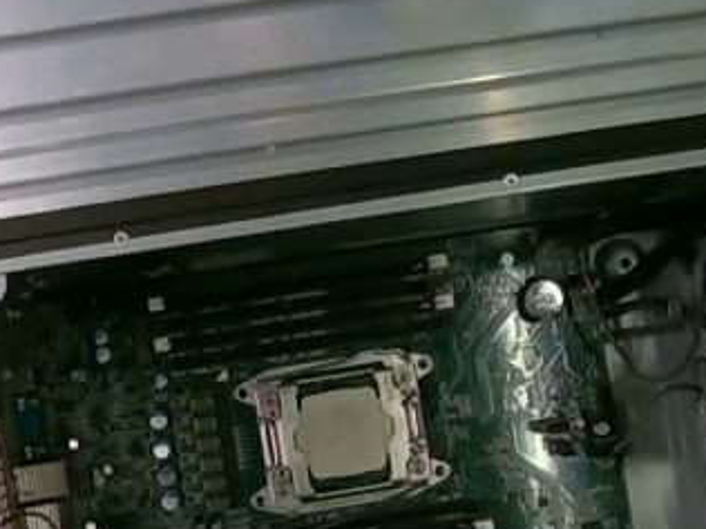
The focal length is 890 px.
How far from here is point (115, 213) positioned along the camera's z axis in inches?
12.02

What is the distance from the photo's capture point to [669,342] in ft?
1.613

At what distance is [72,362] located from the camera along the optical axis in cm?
43.9

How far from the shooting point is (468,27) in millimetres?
510

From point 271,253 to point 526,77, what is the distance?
0.571 ft

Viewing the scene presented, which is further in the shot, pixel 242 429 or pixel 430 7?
pixel 430 7

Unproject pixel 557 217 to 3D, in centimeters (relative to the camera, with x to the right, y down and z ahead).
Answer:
(10.5, -2.3, 47.5)

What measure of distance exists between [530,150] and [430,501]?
8.02 inches

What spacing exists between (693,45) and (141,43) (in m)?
0.303

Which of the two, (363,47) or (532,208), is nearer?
(532,208)

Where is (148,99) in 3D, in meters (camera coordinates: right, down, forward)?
(-0.111, -0.088, 0.484)

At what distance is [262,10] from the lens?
49.8 centimetres

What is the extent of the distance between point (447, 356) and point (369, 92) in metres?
0.150

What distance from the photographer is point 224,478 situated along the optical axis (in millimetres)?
436

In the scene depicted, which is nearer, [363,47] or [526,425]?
[526,425]

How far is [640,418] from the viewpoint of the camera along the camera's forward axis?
48.0 cm

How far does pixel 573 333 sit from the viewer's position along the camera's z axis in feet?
1.553

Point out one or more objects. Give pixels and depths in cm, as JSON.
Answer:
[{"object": "green motherboard", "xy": [119, 498], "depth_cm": 43.1}, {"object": "cpu cover", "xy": [266, 445], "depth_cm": 44.0}]
